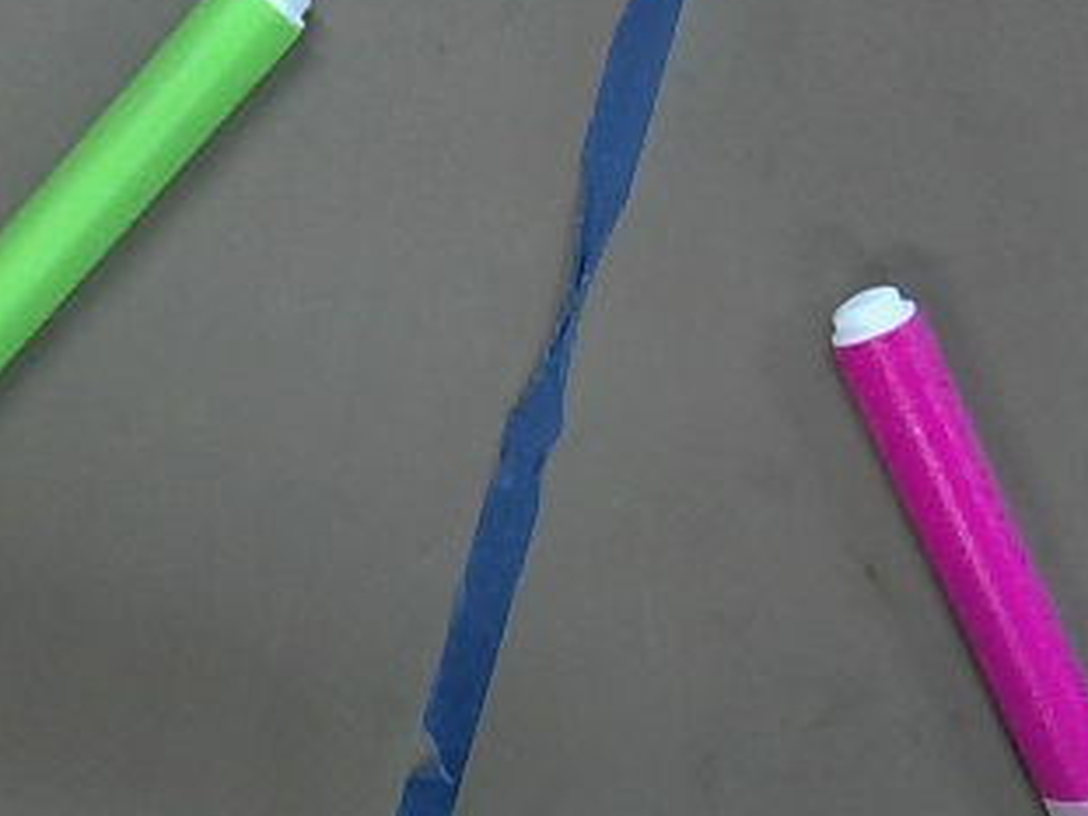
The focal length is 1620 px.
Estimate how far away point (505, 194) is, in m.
0.280
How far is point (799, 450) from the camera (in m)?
0.287
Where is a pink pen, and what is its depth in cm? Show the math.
Position in the image: (890, 362)
Opposite edges: (974, 650), (1053, 613)
Size in pixels = √((1053 − 974)² + (650 − 613)²) = 87 px
True size ≈ 1.5 cm
Depth = focal length × true size ÷ size in pixels = 1620 × 1.5 ÷ 87 = 27.9 cm
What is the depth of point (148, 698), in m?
0.294
